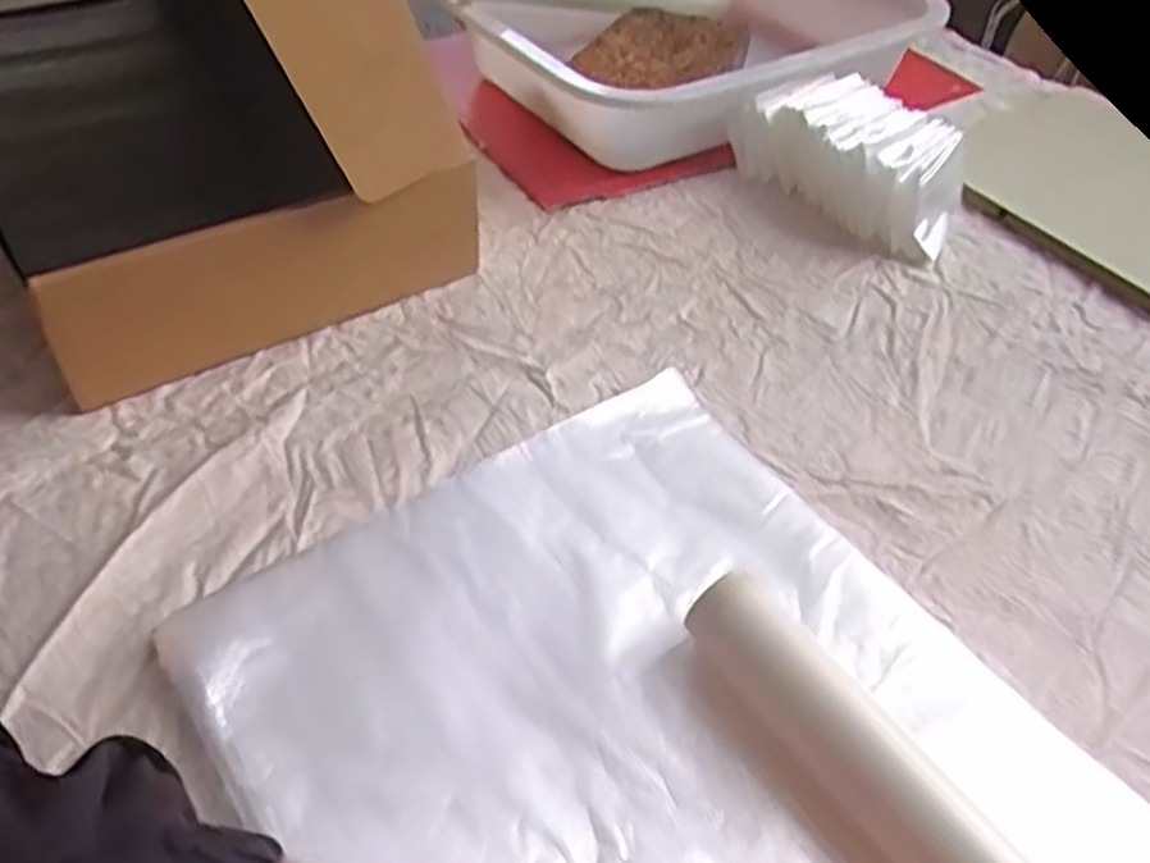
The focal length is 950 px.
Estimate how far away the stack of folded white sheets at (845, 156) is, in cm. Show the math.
Endpoints: (747, 101), (957, 209)
Actual size ~ 17.4 cm
Size in the image = sqrt((957 - 747)**2 + (209 - 101)**2) = 236 px
Depth = focal length * actual size / size in the image = 950 * 17.4 / 236 = 70.0 cm
